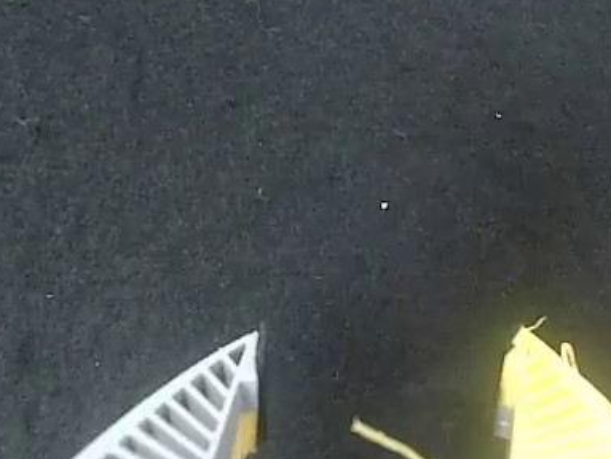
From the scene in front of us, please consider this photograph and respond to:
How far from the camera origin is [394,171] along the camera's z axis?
0.697ft

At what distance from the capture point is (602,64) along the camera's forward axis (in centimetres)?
23.5

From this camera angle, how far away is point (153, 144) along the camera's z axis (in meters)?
0.210

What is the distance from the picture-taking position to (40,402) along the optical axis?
0.178 m

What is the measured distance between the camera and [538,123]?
8.80 inches

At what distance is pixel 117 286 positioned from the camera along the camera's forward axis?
0.192 meters

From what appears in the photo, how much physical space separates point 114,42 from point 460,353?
136 millimetres

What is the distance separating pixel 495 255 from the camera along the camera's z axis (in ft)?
0.668

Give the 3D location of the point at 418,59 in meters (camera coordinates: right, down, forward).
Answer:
(0.036, -0.054, 0.230)

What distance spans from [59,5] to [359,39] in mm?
91

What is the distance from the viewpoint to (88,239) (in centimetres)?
19.6

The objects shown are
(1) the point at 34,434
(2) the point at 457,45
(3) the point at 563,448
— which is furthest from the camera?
(2) the point at 457,45

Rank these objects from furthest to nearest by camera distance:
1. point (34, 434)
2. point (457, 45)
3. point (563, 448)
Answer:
1. point (457, 45)
2. point (34, 434)
3. point (563, 448)

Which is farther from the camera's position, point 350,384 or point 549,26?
point 549,26

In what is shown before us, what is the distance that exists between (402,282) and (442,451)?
0.046 metres

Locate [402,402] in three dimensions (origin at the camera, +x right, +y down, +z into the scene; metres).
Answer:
(0.025, 0.045, 0.185)

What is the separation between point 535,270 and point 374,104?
0.227 ft

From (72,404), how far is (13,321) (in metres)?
0.027

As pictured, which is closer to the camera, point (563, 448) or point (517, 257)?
point (563, 448)

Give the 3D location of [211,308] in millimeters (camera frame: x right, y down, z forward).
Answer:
(-25, 21, 191)

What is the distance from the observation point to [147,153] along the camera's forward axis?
0.208 metres

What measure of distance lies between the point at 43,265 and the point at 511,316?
12.5cm

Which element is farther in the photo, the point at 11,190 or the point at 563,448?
the point at 11,190
